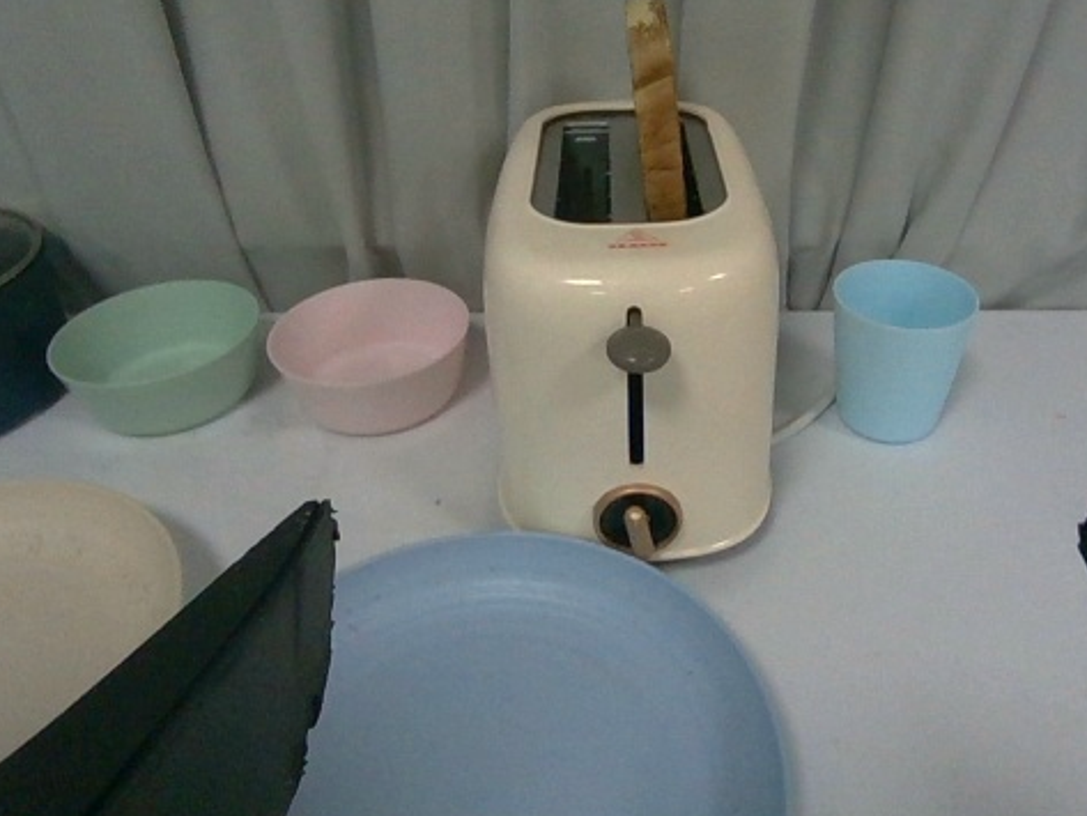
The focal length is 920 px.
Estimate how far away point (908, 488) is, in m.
0.481
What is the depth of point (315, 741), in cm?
35.6
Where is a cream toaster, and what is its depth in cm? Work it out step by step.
Pixel: (630, 325)
Endpoints: (488, 330), (775, 330)
Span in the image = 775 − 488 = 287 px
Real span ≈ 12.0 cm
Distance from the camera = focal length × real span / span in the image = 920 × 12.0 / 287 = 38.5 cm
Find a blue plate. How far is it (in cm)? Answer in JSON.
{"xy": [529, 686], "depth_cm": 37.4}
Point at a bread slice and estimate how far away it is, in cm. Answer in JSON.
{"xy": [651, 54], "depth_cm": 40.1}
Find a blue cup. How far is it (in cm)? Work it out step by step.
Pixel: (897, 357)
Endpoints: (905, 260), (905, 442)
Span in the image = 442 − 260 = 182 px
Real span ≈ 10.2 cm
Distance from the camera = focal length × real span / span in the image = 920 × 10.2 / 182 = 51.6 cm
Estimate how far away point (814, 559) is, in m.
0.439
